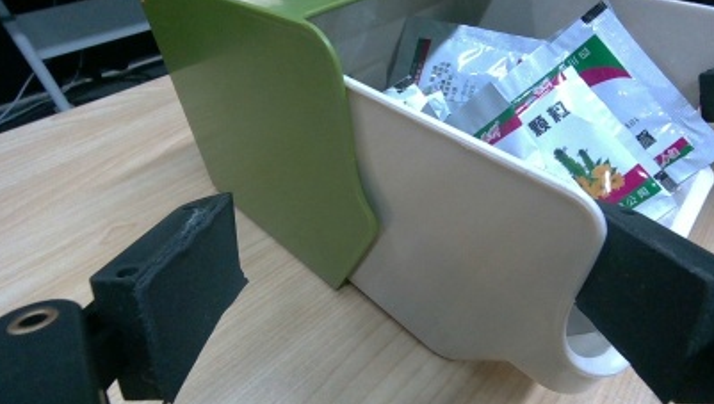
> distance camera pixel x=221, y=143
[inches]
7.8 in
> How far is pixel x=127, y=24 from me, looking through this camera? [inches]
56.8 in
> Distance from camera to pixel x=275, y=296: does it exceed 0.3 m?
Nope
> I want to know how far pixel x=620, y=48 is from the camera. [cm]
14.8 cm
